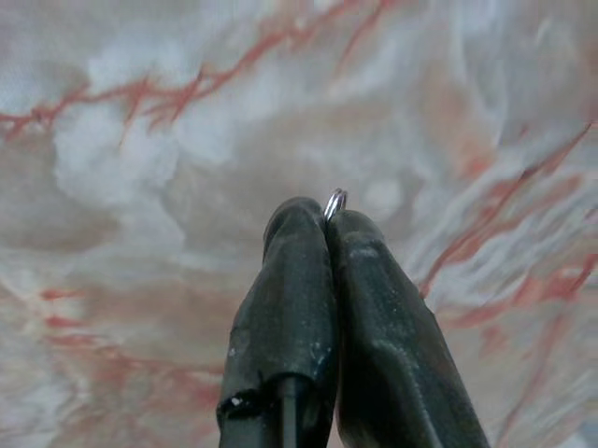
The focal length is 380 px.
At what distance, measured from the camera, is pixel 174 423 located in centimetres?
32.9

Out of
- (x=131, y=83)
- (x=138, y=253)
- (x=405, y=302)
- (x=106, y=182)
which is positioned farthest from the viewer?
(x=138, y=253)

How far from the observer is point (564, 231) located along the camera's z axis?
0.995ft

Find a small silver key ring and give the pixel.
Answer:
[335,200]

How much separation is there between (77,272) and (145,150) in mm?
90

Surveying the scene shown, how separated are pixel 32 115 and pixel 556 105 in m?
0.289

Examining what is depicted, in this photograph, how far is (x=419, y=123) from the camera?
8.59 inches

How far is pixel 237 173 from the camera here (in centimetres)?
20.8

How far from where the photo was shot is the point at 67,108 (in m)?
0.171

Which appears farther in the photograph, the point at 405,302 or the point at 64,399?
the point at 64,399

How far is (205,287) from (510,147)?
0.220 meters

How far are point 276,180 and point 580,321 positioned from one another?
1.256 feet

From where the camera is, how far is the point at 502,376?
1.392 feet

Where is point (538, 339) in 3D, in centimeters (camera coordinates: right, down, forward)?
(25.8, 13.2, 39.5)

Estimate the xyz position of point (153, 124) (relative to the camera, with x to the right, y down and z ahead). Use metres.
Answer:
(-0.070, -0.044, 0.183)

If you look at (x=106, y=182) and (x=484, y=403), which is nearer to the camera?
(x=106, y=182)

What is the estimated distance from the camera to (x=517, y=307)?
1.148 feet

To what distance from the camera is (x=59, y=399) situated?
27.9 centimetres
